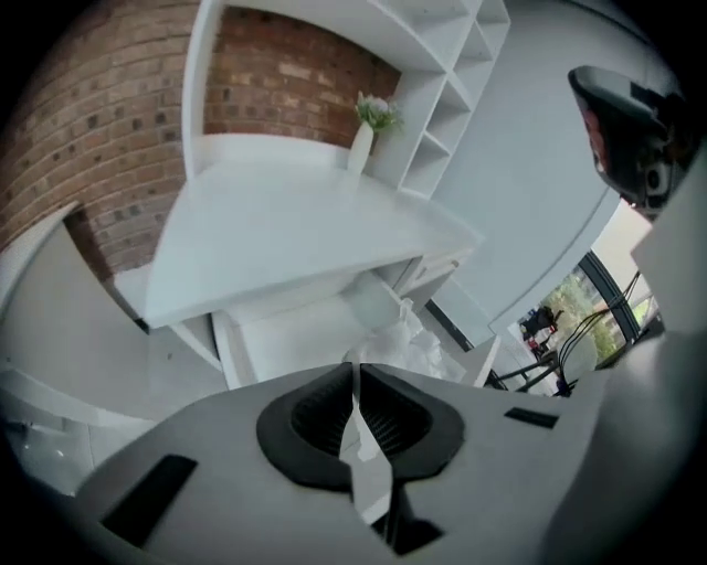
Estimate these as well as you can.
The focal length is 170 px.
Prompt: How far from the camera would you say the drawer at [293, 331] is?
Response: 315 millimeters.

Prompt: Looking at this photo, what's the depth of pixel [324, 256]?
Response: 217 millimeters.

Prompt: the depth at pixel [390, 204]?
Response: 464 millimeters.

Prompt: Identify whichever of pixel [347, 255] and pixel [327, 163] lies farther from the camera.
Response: Pixel [327, 163].

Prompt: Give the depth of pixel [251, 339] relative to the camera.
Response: 276 millimeters.

